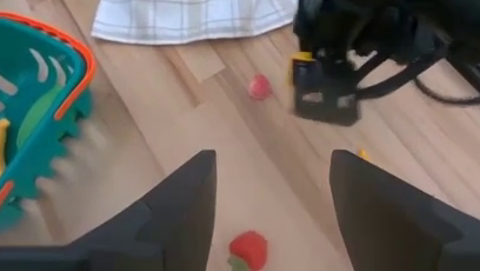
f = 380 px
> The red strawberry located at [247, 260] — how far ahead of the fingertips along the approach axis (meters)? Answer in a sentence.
Looking down the gripper's axis, the fingertips are behind the red strawberry located at [247, 260] by 0.200m.
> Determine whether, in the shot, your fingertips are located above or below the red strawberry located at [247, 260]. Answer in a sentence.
In the shot, the fingertips are above the red strawberry located at [247, 260].
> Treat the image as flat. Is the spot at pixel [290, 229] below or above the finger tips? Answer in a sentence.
In the image, the spot at pixel [290, 229] is below the finger tips.
